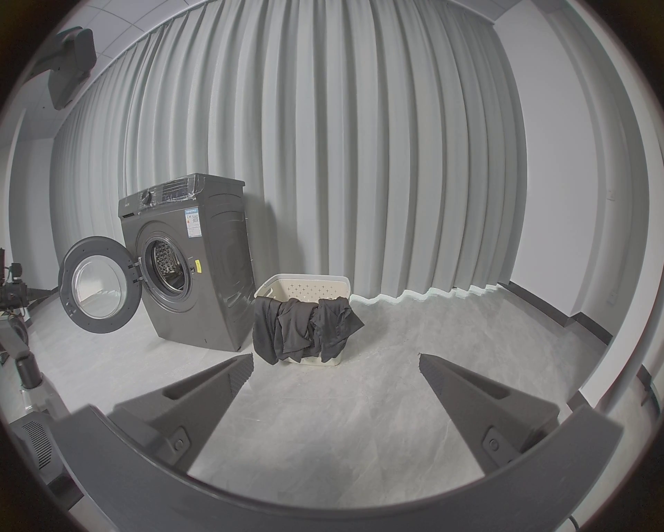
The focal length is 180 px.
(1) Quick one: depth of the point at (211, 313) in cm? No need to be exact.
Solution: 71 cm from the camera.
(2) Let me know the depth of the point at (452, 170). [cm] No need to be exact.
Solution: Depth: 102 cm.
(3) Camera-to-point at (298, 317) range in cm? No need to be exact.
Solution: Close to 62 cm.
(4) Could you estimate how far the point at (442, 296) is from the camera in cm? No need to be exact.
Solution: Close to 131 cm.
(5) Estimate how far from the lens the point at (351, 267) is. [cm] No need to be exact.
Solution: Around 123 cm.
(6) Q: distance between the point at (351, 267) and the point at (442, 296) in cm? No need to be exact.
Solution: Estimated: 80 cm.
